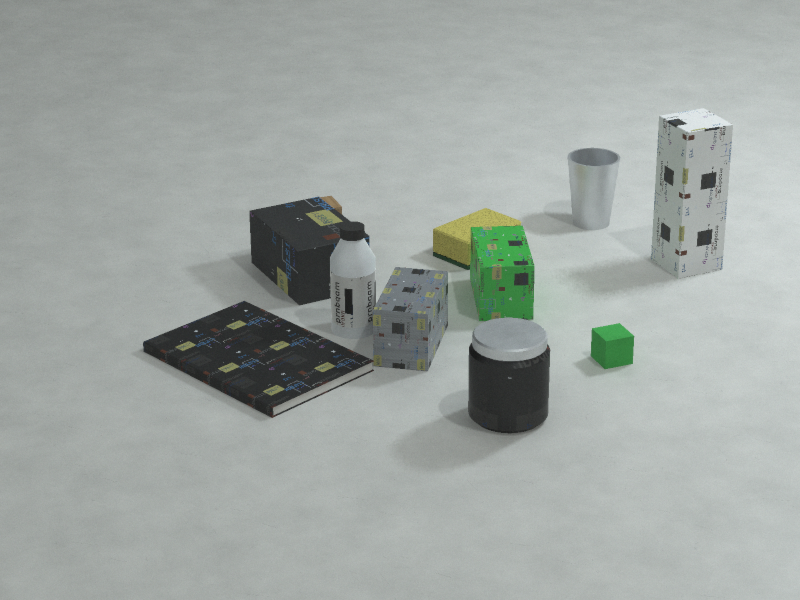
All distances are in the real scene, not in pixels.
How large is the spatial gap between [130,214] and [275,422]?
25.34 inches

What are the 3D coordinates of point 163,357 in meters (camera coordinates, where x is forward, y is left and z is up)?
(2.213, 0.280, -0.068)

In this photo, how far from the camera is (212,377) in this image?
2.15 m

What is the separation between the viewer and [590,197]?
2535 millimetres

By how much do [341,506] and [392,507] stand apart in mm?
53

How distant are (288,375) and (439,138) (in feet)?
2.71

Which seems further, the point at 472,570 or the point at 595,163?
the point at 595,163

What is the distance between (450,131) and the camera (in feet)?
9.56

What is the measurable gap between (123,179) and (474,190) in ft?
1.69

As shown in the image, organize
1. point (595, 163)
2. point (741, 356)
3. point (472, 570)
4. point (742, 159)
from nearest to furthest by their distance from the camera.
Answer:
point (472, 570) → point (741, 356) → point (595, 163) → point (742, 159)

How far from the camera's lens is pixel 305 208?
2442 millimetres

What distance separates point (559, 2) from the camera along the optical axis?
354.0cm

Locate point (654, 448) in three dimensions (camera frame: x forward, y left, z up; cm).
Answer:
(202.5, -27.6, -16.1)

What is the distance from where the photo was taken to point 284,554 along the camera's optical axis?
184.3 centimetres

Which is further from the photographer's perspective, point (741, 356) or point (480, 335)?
point (741, 356)

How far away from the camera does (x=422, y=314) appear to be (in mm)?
2159

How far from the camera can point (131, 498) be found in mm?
1939

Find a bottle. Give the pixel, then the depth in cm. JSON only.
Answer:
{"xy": [352, 283], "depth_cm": 223.5}
